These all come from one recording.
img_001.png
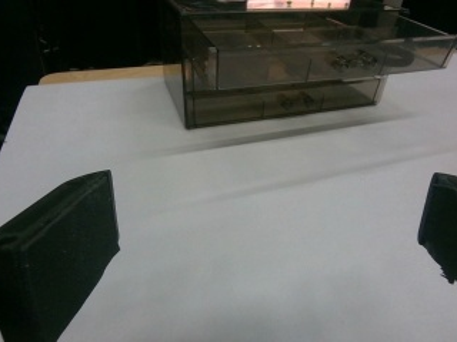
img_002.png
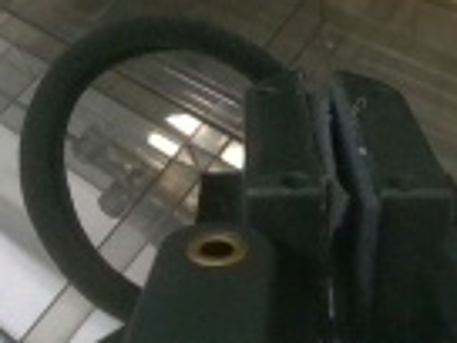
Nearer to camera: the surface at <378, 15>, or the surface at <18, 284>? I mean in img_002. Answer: The surface at <378, 15>.
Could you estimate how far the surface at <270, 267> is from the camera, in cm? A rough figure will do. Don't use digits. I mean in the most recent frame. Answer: Seven centimetres.
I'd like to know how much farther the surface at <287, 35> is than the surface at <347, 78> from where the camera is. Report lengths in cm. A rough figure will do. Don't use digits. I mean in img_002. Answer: Eleven centimetres.
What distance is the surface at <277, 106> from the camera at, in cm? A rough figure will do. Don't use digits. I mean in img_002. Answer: Ten centimetres.
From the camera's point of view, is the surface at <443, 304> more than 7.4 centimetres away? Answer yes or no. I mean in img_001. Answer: Yes.
